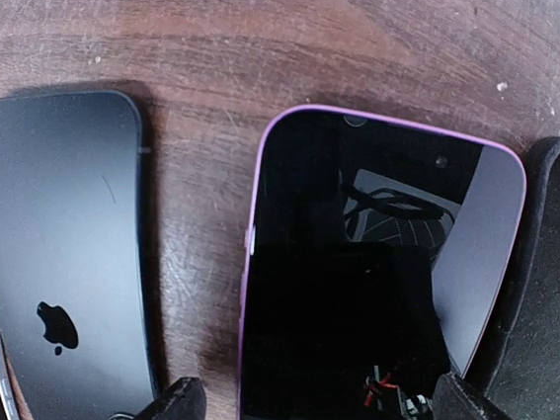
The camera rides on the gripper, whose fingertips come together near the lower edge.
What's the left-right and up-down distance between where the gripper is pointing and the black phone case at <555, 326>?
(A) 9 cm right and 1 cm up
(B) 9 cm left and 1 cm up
A
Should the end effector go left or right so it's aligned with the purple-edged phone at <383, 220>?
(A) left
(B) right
B
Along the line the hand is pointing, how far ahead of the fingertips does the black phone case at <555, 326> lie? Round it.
1 cm
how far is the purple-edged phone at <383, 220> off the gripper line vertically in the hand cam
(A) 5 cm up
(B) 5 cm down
A
